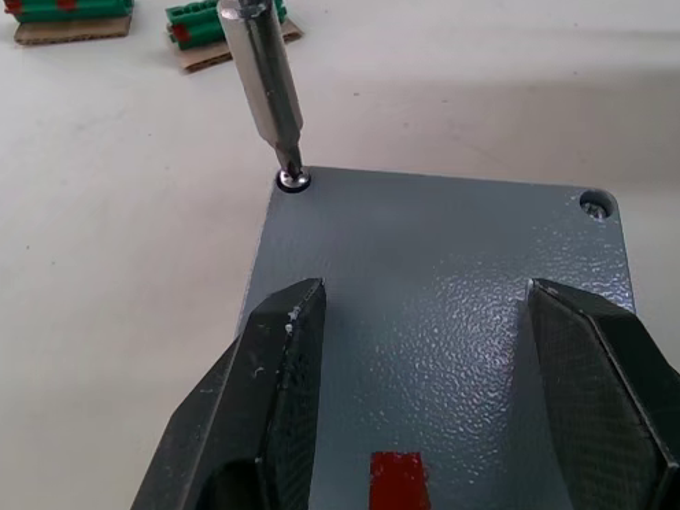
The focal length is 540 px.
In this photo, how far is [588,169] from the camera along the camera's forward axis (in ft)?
0.634

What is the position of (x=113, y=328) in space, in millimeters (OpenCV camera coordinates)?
(-68, 22, 165)

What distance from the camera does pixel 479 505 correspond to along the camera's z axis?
0.085 m

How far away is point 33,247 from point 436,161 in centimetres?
14.1

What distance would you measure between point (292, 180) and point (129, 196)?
9.7cm

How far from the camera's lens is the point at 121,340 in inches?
6.42

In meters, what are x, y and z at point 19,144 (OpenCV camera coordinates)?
(-0.119, -0.041, 0.206)

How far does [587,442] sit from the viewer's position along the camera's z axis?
0.228ft

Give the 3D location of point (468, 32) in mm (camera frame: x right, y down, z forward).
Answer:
(57, -99, 236)

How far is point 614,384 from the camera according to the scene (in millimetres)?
63

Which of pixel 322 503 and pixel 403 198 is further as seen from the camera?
pixel 403 198

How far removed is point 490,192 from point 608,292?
0.110 ft

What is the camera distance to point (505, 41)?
0.761ft

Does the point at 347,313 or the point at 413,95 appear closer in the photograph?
the point at 347,313

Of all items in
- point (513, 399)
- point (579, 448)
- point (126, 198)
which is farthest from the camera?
point (126, 198)

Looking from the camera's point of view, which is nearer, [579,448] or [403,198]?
[579,448]

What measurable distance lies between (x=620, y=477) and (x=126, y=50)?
240mm

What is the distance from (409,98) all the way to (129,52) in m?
0.121

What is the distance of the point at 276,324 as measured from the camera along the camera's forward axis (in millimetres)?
75

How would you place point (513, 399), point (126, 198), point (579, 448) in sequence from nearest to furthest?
point (579, 448)
point (513, 399)
point (126, 198)

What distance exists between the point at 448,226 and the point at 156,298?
99mm

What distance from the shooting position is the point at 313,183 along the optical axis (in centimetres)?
11.9

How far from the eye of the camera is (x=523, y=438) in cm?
8.9
